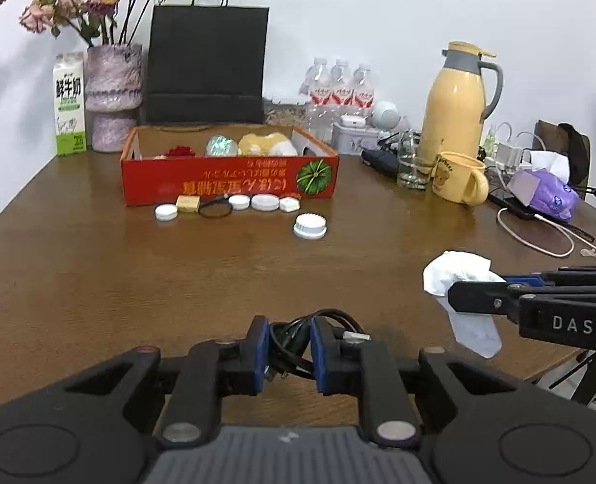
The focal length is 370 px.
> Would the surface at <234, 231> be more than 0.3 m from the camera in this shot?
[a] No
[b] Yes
b
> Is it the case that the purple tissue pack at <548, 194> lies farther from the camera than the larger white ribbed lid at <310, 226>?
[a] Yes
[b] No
a
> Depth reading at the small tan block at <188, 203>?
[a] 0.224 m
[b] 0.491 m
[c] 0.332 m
b
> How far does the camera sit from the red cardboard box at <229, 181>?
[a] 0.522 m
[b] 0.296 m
a
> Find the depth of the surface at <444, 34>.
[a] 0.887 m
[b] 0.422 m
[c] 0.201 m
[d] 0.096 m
a
